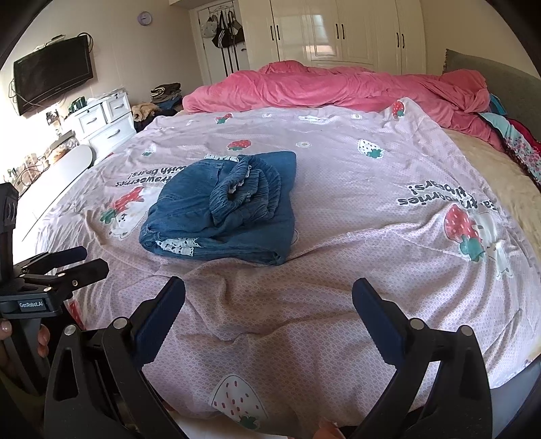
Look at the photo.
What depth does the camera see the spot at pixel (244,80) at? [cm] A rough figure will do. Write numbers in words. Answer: seventy-one centimetres
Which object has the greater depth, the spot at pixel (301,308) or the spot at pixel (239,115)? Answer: the spot at pixel (239,115)
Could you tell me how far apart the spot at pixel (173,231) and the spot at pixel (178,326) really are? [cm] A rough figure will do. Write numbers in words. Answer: ten centimetres
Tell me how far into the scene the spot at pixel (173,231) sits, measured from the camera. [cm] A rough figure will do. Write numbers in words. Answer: twenty-one centimetres
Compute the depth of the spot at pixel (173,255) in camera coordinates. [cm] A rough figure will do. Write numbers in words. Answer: twenty-three centimetres
